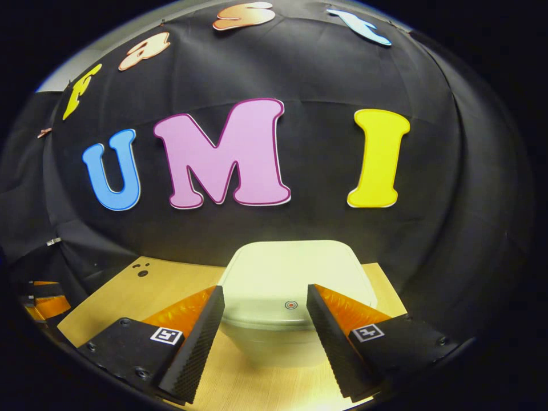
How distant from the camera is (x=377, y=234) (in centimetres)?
51.3

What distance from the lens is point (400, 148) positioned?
370 mm

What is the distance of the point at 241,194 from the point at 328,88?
0.379 meters

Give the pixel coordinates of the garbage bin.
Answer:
[268, 342]

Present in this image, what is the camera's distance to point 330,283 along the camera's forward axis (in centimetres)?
20.8

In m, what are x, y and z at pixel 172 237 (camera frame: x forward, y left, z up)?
(0.584, 0.365, -0.128)

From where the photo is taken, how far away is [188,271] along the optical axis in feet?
2.188

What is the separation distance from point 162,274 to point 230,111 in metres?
0.744

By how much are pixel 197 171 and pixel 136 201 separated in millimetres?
282

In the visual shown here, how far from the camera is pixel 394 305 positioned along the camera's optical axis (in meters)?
0.378

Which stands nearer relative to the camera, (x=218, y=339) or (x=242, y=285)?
(x=242, y=285)

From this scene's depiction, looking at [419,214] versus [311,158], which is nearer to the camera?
[311,158]

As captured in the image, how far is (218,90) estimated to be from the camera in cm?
34.9

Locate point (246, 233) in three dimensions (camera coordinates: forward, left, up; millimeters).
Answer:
(543, 83, -94)

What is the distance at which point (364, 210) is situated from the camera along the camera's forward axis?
47.3 cm

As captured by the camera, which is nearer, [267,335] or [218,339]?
[267,335]

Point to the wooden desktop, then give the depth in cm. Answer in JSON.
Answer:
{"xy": [165, 285], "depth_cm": 56.1}

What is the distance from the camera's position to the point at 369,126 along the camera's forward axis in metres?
0.355

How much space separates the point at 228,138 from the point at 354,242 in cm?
49.9
